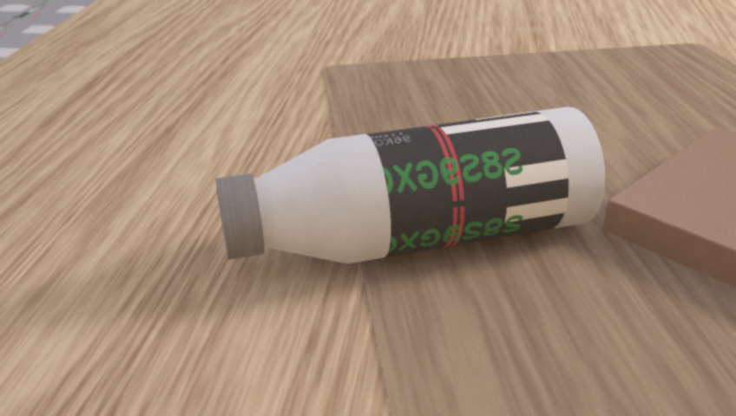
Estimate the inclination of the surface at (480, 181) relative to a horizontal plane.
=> ~59°
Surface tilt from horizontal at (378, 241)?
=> ~77°
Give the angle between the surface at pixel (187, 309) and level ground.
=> ~0°
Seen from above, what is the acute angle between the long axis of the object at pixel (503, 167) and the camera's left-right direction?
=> ~15°
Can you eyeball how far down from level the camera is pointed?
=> ~31°
